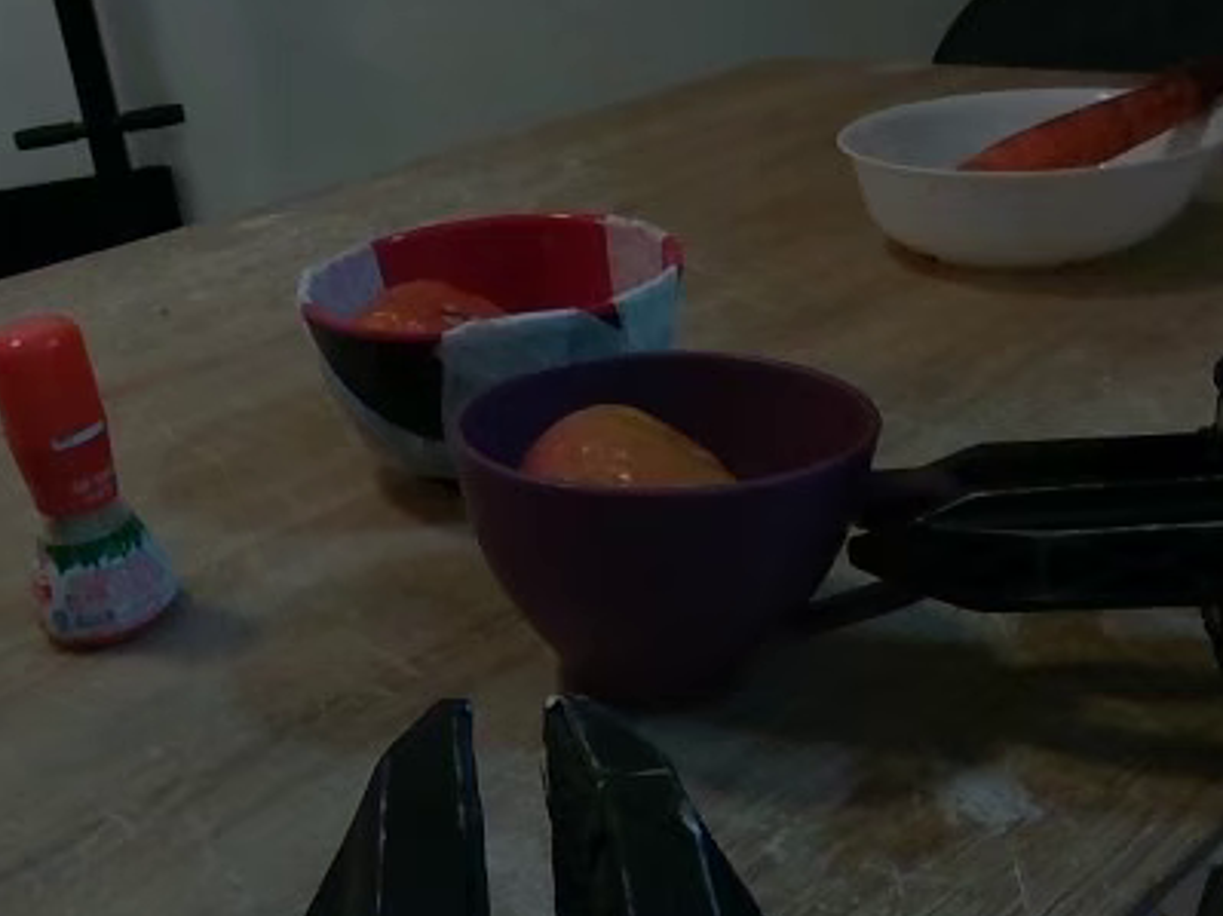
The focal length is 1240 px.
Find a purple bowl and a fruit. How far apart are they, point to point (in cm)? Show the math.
Purple bowl: pixel (651, 586), depth: about 27.1 cm
Fruit: pixel (421, 304), depth: about 41.0 cm
Gap in the image plane: about 10.6 cm
Depth gap = 41.0 - 27.1 = 13.9 cm
Distance = sqrt(gap in the image plane^2 + depth gap^2) = sqrt(10.6^2 + 13.9^2) = 17.5 cm
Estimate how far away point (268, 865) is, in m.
0.28
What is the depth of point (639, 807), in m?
0.09
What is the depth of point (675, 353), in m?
0.34
